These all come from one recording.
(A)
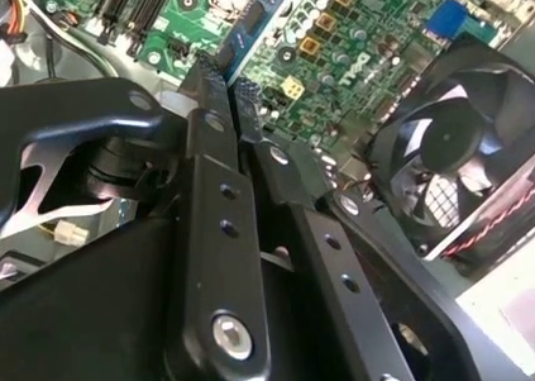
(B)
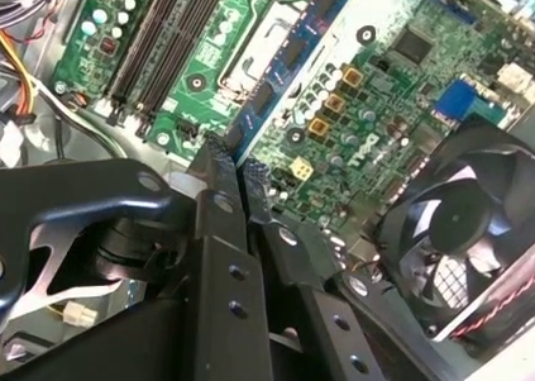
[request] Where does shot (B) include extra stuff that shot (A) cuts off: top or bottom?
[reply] Top.
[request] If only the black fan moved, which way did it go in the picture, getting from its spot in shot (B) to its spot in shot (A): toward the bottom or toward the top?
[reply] Toward the top.
